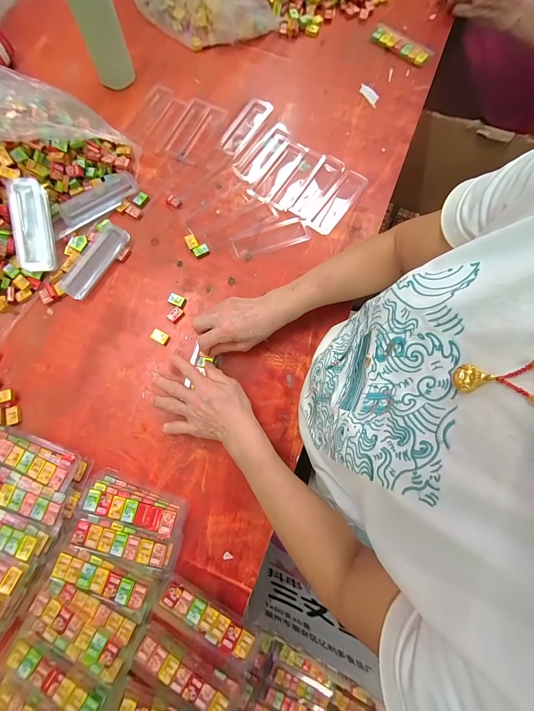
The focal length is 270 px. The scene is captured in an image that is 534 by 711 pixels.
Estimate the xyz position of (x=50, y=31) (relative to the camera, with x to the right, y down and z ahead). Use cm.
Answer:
(-45.7, -68.2, 51.5)

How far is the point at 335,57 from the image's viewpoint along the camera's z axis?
0.545 meters

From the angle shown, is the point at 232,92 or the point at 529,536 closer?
the point at 529,536

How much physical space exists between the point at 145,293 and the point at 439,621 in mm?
478

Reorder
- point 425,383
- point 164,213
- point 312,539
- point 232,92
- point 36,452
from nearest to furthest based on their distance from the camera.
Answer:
point 425,383 < point 312,539 < point 36,452 < point 164,213 < point 232,92

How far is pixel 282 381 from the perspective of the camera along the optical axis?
0.423 meters

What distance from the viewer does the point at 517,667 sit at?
13.6 centimetres

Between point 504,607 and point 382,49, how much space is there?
86.3 centimetres

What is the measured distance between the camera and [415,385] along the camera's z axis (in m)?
0.227

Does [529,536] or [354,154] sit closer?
[529,536]

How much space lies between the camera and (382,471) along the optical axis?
210 millimetres

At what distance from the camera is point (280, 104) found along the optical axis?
510 millimetres

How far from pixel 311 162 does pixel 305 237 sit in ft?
0.530

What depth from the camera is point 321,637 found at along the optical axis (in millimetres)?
457

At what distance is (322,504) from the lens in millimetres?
316

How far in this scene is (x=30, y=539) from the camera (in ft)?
1.079

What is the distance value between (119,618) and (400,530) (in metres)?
0.368

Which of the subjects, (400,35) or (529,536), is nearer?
(529,536)

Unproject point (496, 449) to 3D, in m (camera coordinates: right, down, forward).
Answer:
(0.129, 0.053, 0.166)

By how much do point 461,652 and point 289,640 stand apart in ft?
1.268

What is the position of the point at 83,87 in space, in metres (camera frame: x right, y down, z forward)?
(-0.369, -0.538, 0.500)

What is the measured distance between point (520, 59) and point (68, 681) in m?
1.321

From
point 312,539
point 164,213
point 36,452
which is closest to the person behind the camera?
point 312,539
